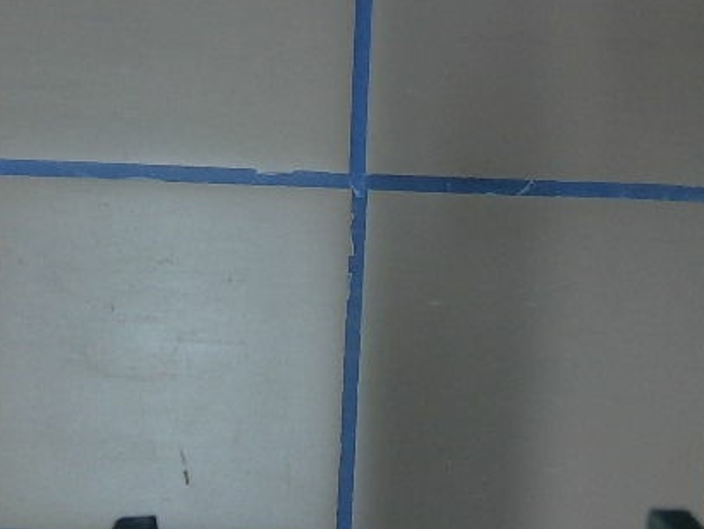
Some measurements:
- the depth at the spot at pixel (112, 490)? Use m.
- 0.515 metres
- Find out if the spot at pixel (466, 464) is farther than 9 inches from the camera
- yes
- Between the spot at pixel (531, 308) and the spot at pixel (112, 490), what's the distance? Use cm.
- 29.2 centimetres
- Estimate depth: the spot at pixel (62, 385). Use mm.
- 504 millimetres
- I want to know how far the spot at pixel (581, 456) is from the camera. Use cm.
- 51.7 centimetres
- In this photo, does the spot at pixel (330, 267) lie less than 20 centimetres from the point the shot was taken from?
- no
